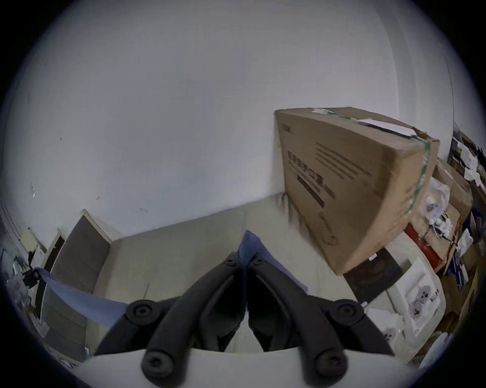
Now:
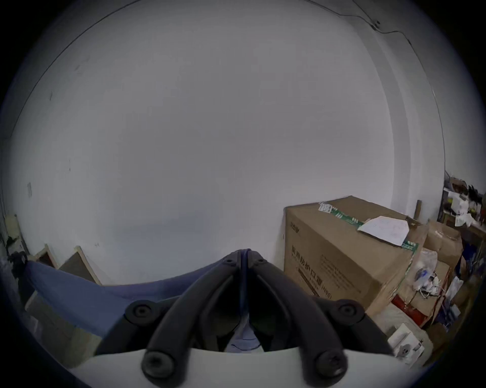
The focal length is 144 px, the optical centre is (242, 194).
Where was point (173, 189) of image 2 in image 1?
[155, 109]
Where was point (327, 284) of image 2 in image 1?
[329, 180]
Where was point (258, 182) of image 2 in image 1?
[241, 85]
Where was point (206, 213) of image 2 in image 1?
[191, 125]
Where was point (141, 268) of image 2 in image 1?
[140, 204]
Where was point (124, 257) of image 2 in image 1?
[122, 197]
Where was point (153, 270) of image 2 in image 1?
[150, 202]
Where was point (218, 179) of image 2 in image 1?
[198, 88]
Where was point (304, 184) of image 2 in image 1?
[293, 86]
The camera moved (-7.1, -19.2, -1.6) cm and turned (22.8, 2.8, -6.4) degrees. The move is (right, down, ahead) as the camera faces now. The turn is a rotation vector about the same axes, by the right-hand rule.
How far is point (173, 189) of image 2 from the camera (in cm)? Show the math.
Same point in image 1: (155, 109)
Lens distortion: too large to triangulate
Estimated depth ≈ 63.2 cm
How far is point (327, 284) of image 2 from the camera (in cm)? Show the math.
Same point in image 1: (329, 180)
Lens distortion: too large to triangulate
Estimated depth ≈ 40.7 cm
